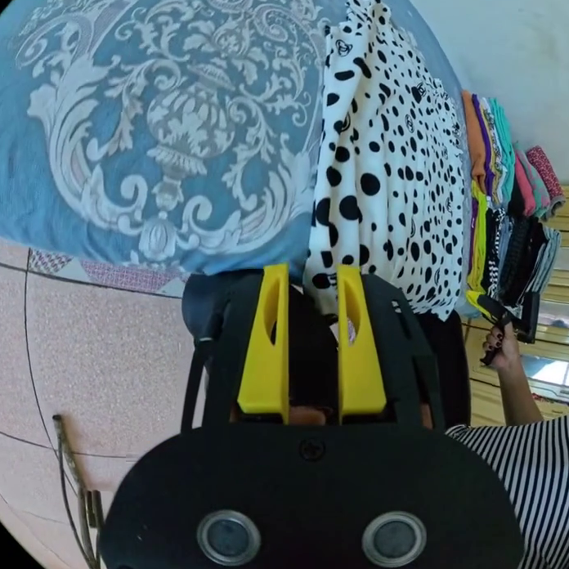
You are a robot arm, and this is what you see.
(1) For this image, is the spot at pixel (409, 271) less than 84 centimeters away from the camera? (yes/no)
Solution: Yes.
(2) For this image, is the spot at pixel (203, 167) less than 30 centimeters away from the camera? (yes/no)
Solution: Yes.
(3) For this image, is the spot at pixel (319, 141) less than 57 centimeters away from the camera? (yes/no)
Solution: Yes.
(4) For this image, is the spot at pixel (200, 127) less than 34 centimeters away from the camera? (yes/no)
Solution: Yes.
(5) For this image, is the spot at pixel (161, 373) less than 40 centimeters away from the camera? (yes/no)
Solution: No.
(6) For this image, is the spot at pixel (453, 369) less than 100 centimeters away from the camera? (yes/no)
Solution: Yes.
